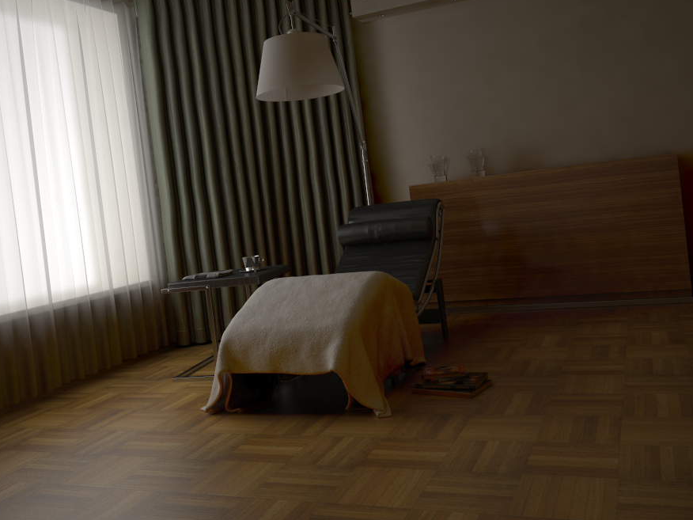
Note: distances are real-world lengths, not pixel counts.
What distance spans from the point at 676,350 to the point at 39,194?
3.29 m

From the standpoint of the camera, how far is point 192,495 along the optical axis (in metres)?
2.21

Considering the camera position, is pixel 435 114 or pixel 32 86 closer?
pixel 32 86

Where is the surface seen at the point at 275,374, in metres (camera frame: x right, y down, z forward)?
(-0.33, 0.53, 3.30)

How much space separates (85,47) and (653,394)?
3.54 metres

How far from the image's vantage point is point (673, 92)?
4470 millimetres

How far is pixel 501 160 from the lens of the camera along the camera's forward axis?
4.94 meters

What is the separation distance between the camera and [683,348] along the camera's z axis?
10.6ft

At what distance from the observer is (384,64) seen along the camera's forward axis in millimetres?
5182

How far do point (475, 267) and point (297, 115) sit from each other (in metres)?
1.63

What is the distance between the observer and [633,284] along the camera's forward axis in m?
4.31

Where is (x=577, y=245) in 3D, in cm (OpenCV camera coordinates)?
(145, -9, 440)

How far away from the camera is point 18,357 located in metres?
3.57

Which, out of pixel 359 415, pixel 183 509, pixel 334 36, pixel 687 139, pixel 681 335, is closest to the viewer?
pixel 183 509

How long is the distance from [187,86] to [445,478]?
3322 millimetres

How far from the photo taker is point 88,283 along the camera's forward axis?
4.05 m

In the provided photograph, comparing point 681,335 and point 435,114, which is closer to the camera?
point 681,335

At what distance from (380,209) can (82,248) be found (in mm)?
1750

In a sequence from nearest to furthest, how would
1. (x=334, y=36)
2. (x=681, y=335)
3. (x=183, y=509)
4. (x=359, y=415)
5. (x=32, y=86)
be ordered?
(x=183, y=509) → (x=359, y=415) → (x=681, y=335) → (x=32, y=86) → (x=334, y=36)

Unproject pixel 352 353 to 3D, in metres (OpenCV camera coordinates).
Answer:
(0.02, 0.37, 2.79)

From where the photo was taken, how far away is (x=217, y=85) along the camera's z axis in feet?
15.2

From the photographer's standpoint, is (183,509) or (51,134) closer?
(183,509)

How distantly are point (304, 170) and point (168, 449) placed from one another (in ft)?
8.83
